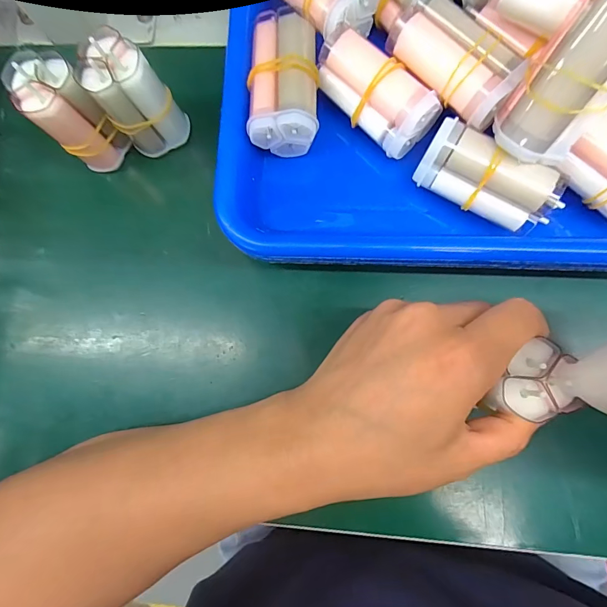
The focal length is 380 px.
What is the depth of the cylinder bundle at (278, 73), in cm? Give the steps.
Edges: (282, 7), (282, 157)
True size ≈ 7.9 cm
Size in the image = 157 − 7 = 150 px
Distance from the camera = focal length × true size ÷ size in the image = 380 × 7.9 ÷ 150 = 20.0 cm
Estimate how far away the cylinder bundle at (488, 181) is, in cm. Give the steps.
Edges: (432, 138), (562, 207)
True size ≈ 7.4 cm
Size in the image = √((562 − 432)² + (207 − 138)²) = 147 px
Distance from the camera = focal length × true size ÷ size in the image = 380 × 7.4 ÷ 147 = 19.1 cm
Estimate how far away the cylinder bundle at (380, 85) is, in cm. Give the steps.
Edges: (322, 47), (425, 135)
True size ≈ 7.0 cm
Size in the image = √((425 − 322)² + (135 − 47)²) = 135 px
Distance from the camera = focal length × true size ÷ size in the image = 380 × 7.0 ÷ 135 = 19.7 cm
